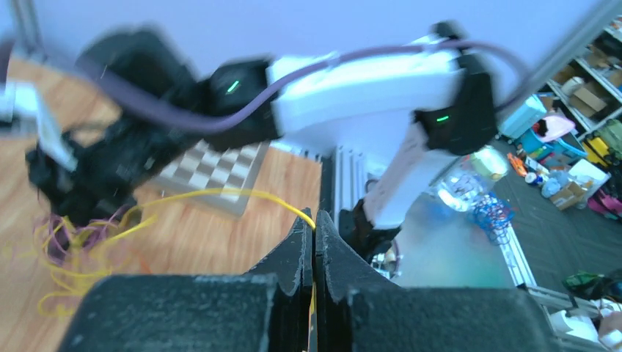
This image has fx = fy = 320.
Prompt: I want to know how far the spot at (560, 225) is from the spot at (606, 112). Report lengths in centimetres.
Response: I get 178.1 centimetres.

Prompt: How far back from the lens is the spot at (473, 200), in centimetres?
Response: It's roughly 87.3 centimetres from the lens.

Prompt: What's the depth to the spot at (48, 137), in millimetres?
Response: It's roughly 253 millimetres from the lens.

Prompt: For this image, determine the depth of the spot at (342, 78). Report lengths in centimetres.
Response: It's about 29.6 centimetres away.

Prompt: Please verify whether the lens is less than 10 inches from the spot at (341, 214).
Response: No.

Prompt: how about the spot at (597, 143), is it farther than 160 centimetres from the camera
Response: Yes.

